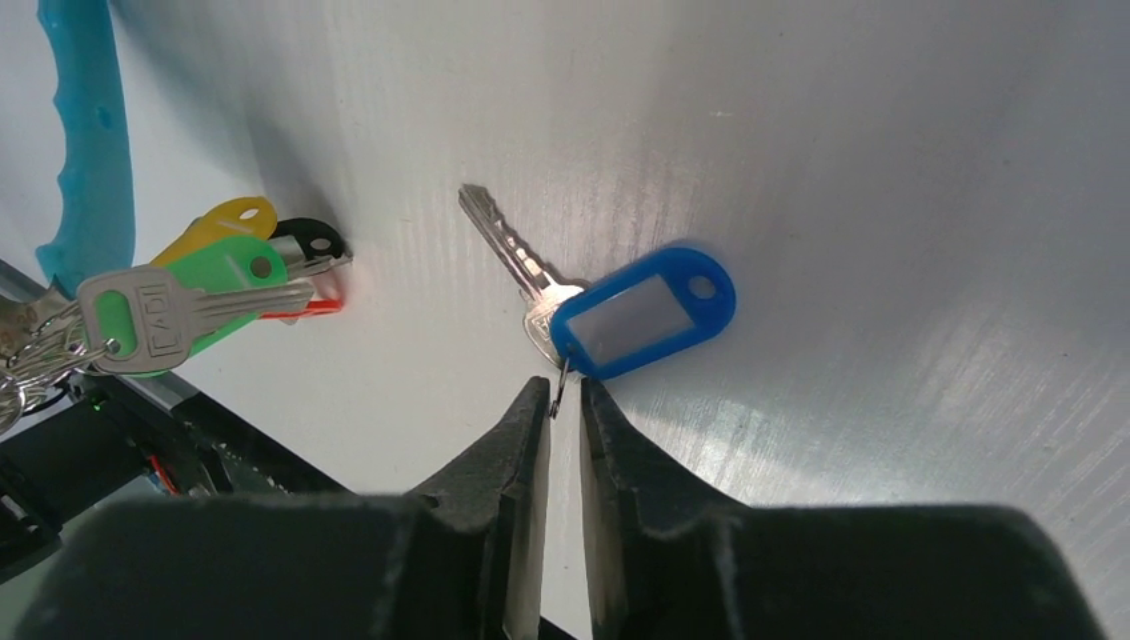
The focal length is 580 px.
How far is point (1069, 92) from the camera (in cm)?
7.7
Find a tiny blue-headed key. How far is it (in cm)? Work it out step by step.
Position in the image: (661, 306)
Opposite edges: (624, 269), (661, 357)
Apparent size = sqrt((661 - 624)**2 + (357 - 269)**2) = 95 px
Real size ~ 2.2 cm
Depth = focal length * real size / apparent size = 580 * 2.2 / 95 = 13.4 cm
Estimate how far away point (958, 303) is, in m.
0.096
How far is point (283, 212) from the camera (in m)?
0.189
